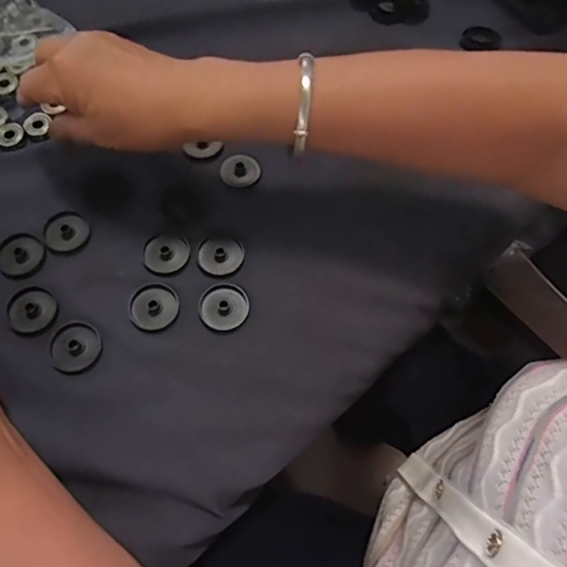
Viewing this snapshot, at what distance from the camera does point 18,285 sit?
35.9 centimetres

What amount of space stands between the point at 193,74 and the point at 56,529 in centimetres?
26.6

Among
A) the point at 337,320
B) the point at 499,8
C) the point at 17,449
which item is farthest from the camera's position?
the point at 499,8

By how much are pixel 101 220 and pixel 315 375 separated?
193mm

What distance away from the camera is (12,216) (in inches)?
14.92

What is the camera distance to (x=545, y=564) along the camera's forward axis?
0.662ft

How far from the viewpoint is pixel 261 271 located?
0.368 meters

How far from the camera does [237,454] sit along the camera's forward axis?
1.047ft

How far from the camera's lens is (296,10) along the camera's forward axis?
463mm

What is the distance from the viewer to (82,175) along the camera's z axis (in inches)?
15.42

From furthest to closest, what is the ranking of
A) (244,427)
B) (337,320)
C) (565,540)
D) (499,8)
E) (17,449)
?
(499,8), (337,320), (244,427), (17,449), (565,540)

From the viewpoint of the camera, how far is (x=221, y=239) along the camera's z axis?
0.375 m

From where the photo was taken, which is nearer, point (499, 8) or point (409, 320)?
point (409, 320)

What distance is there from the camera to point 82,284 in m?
0.361

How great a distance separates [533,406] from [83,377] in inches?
10.36

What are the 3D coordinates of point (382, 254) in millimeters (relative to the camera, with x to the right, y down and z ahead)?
(72, -21, 379)

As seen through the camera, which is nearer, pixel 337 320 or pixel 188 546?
pixel 188 546

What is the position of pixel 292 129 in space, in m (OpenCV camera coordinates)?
(0.005, -0.088, 0.297)

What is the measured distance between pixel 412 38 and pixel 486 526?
0.397 meters

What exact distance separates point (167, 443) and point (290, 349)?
0.328 ft

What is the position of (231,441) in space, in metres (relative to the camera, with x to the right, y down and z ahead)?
(-0.033, 0.099, 0.322)

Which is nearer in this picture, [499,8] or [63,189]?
[63,189]

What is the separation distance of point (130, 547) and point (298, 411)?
0.125 metres
